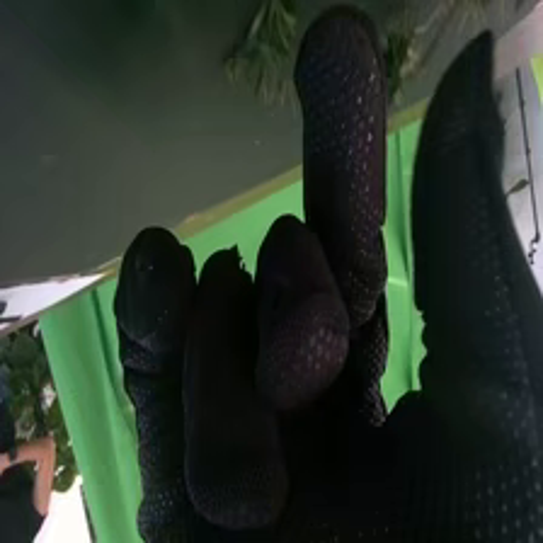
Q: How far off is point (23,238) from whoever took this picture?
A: Approximately 16.4 centimetres.
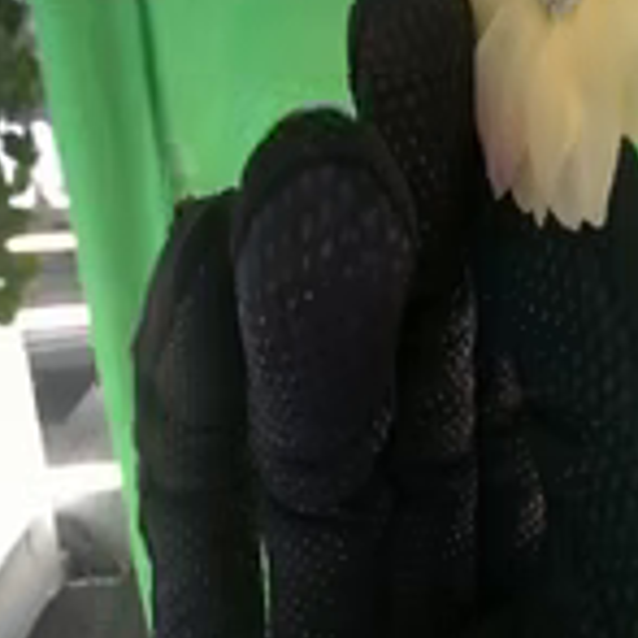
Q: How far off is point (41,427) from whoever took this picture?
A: Approximately 372.9 centimetres.
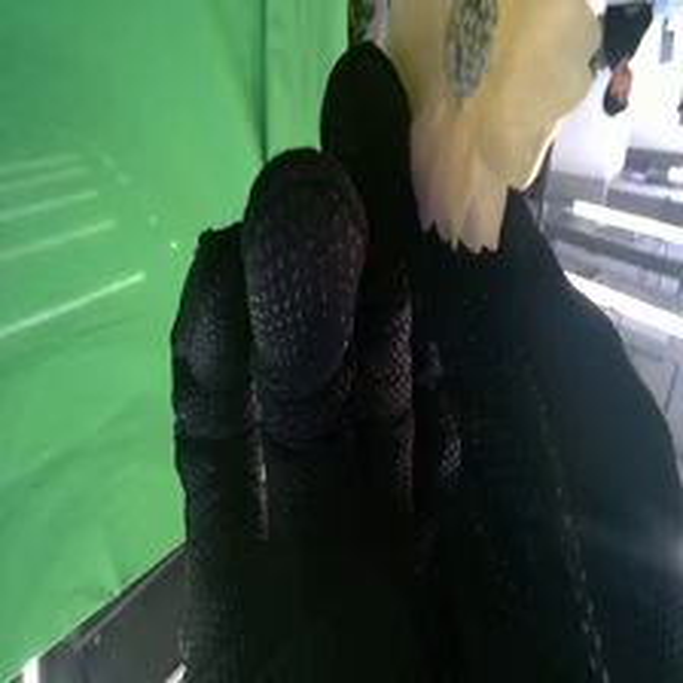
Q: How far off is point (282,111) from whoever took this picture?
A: Approximately 112.5 centimetres.
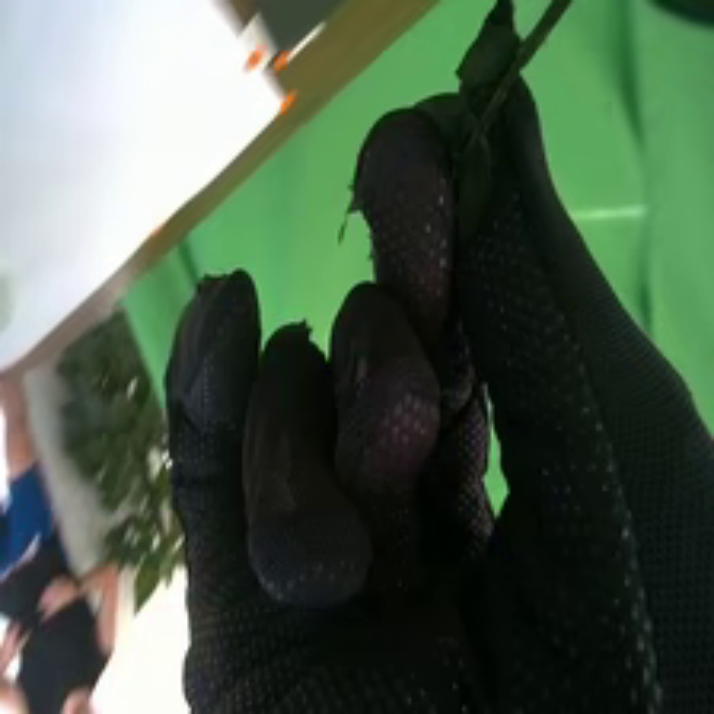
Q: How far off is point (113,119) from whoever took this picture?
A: Approximately 18.6 centimetres.
